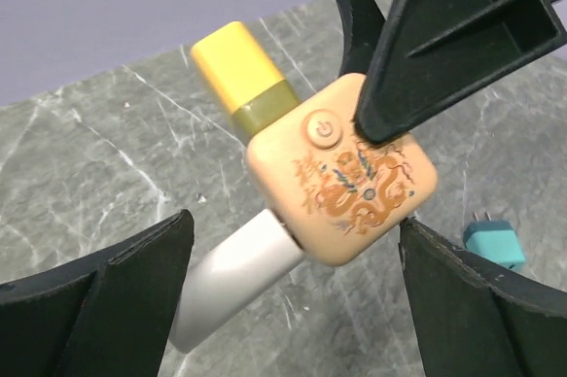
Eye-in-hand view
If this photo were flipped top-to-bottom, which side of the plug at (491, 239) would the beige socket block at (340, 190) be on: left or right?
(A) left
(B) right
(A)
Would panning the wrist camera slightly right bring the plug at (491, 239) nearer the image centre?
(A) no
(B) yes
(B)
